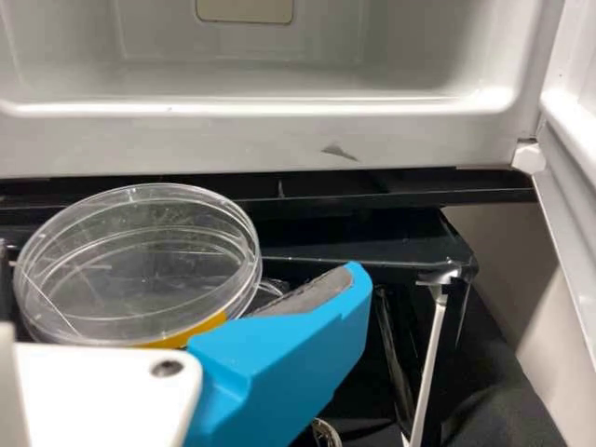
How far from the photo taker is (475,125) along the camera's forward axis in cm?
24.3

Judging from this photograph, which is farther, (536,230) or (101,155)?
(536,230)

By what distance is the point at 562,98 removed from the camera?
0.184 meters

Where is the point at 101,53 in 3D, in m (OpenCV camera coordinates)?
(-0.176, -0.153, 0.379)

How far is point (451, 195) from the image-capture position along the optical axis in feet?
0.800

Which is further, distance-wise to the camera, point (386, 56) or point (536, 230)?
point (386, 56)

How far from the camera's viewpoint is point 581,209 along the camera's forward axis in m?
0.124

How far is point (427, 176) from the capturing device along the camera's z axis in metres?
0.259

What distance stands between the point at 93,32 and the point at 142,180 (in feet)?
0.691

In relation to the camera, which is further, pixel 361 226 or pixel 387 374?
pixel 387 374

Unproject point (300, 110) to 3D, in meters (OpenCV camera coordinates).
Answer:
(0.002, -0.060, 0.223)

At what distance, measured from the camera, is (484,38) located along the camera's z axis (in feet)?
0.849

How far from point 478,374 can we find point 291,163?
0.677ft

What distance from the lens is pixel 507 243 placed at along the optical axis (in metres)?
0.350

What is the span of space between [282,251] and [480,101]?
0.477 ft

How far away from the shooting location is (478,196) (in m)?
0.247

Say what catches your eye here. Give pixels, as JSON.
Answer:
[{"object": "petri dish", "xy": [140, 266]}]

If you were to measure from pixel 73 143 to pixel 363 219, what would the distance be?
0.555 ft
